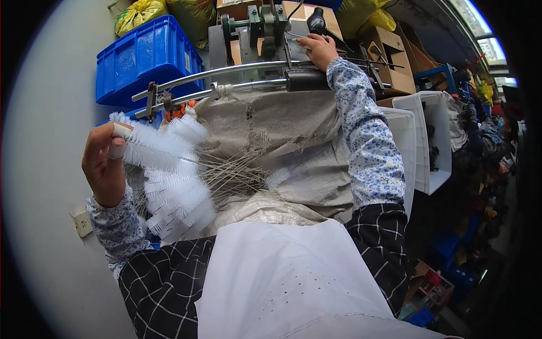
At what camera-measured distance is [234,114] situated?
16.74 inches

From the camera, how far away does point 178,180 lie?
0.28 meters

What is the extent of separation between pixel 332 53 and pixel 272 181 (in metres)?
0.37

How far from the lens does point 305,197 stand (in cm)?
45.8

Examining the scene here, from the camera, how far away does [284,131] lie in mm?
457

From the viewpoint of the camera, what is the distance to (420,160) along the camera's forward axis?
0.68 meters

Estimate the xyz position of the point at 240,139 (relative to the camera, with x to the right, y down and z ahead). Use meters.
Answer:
(-0.065, -0.084, 0.438)

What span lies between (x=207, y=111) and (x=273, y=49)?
23.4 centimetres

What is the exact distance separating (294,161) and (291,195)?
0.12 m

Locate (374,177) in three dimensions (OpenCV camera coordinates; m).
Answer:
(0.173, 0.007, 0.237)

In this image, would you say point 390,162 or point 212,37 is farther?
point 212,37

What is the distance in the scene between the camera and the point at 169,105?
0.30 m

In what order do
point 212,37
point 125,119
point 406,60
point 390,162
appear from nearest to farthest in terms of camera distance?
1. point 390,162
2. point 212,37
3. point 125,119
4. point 406,60

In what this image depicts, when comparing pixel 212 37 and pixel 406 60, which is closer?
pixel 212 37

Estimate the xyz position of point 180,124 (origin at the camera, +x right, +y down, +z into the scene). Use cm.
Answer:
(-17.2, -9.7, 31.0)

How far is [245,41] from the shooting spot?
382 millimetres

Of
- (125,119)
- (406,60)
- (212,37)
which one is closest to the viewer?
(212,37)

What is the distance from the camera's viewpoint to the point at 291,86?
317mm

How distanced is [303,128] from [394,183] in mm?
292

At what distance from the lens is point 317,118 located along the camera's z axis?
447 mm

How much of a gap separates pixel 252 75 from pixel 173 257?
0.46 meters

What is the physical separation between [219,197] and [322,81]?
1.227 feet
